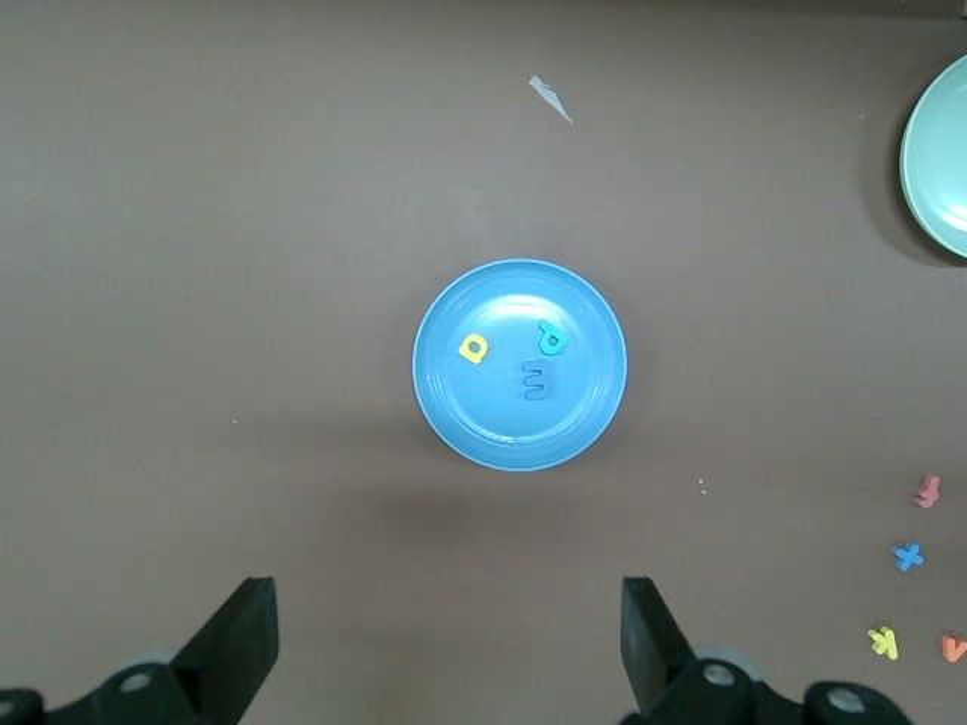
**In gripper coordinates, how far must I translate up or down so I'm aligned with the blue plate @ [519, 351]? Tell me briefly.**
Move the gripper 4.4 cm up.

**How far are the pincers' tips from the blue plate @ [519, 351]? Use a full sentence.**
Measured from the fingertips, the blue plate @ [519, 351] is 40.4 cm away.

